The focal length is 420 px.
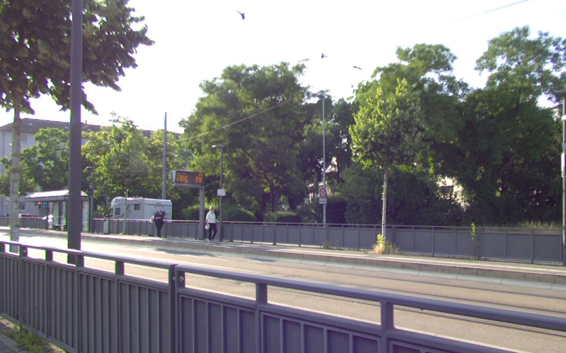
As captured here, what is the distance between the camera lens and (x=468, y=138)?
23174mm

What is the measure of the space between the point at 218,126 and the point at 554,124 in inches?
798

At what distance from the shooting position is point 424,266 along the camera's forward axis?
10.7 m

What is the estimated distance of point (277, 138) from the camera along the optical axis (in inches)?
1177

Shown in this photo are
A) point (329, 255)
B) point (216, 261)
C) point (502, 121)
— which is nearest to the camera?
point (329, 255)

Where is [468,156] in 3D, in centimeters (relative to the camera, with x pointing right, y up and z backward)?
(1212, 129, -2731)

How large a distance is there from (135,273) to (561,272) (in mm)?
10509

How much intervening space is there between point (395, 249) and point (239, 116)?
53.4 ft

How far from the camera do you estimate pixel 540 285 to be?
29.0ft

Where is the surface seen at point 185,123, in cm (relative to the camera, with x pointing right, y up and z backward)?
(-782, 414, -3429)

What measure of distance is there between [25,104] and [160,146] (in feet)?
132

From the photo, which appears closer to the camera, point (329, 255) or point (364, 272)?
point (364, 272)

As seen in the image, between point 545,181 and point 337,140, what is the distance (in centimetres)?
1914

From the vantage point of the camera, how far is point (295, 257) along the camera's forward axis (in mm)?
13628

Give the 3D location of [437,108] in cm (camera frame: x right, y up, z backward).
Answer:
(852, 365, -2322)

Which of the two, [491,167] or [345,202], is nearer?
[491,167]

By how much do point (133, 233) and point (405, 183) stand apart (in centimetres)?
1680

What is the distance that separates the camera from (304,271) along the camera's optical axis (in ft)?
39.7

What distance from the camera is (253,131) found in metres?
27.5

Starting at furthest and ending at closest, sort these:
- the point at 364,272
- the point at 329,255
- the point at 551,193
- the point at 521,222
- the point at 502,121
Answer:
the point at 551,193 → the point at 521,222 → the point at 502,121 → the point at 329,255 → the point at 364,272

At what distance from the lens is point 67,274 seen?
8.61 m

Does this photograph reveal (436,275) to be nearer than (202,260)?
Yes

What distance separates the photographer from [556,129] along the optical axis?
24.4 metres
